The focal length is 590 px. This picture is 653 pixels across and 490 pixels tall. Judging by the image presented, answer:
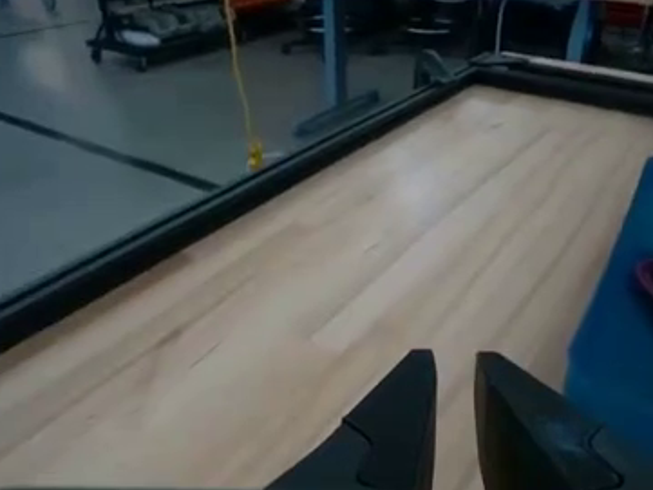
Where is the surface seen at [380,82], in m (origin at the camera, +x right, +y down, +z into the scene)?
(0.341, -0.989, 3.628)

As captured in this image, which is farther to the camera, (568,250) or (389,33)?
(389,33)

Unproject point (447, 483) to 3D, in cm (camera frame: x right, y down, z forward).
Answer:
(5.4, 10.6, 24.9)

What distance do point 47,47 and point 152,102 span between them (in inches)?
63.34

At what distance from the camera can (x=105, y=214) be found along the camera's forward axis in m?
2.439

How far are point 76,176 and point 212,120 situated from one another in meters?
0.817

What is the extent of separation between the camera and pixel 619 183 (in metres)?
0.492

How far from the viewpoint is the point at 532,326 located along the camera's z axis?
335 mm

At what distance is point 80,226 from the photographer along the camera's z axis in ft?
7.749

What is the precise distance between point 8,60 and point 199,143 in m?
2.178

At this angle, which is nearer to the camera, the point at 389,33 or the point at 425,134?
the point at 425,134

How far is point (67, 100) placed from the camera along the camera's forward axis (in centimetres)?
364.6

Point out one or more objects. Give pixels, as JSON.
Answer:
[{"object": "tray", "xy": [646, 402]}]

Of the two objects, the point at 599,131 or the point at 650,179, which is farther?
the point at 599,131

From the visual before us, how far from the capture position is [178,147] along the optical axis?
9.811 feet

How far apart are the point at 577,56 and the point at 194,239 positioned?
84.67 inches

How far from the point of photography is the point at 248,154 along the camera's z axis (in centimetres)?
287.9

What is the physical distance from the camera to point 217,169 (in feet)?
9.009
